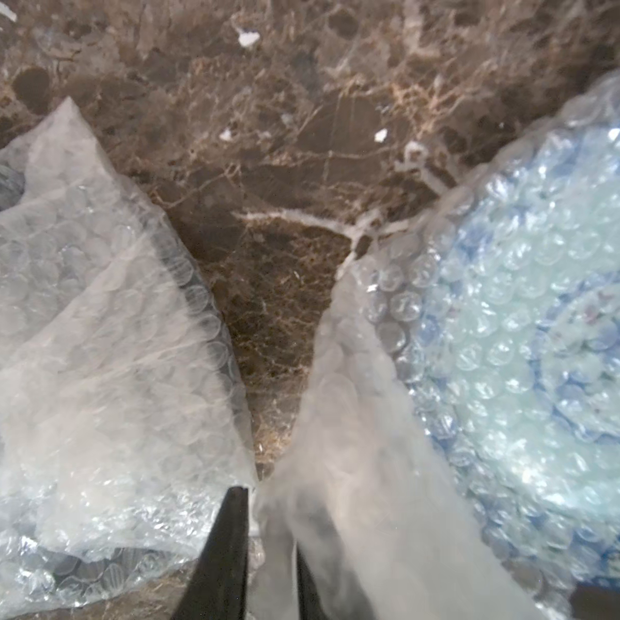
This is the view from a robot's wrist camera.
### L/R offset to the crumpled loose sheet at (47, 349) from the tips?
7 centimeters left

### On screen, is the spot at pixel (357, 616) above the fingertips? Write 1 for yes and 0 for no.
0

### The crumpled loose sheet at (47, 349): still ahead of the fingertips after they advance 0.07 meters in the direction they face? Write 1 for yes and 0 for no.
0

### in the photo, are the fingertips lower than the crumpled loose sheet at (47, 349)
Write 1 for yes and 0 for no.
1

